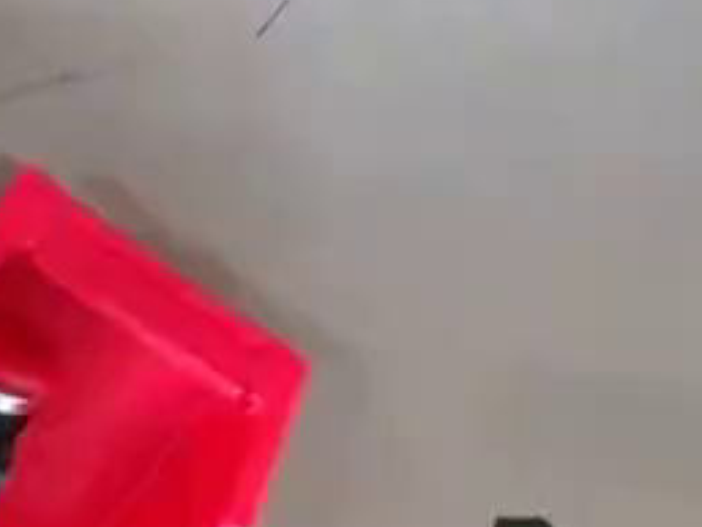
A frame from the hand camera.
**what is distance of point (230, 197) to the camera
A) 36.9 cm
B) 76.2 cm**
A

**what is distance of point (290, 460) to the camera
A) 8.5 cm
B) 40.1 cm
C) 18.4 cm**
B

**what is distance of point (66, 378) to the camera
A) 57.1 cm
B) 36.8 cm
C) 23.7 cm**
B

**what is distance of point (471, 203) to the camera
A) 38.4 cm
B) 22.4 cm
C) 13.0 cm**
A

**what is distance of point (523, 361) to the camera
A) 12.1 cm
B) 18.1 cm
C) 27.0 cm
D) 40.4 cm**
D

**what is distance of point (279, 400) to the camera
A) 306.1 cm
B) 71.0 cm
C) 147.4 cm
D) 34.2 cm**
D

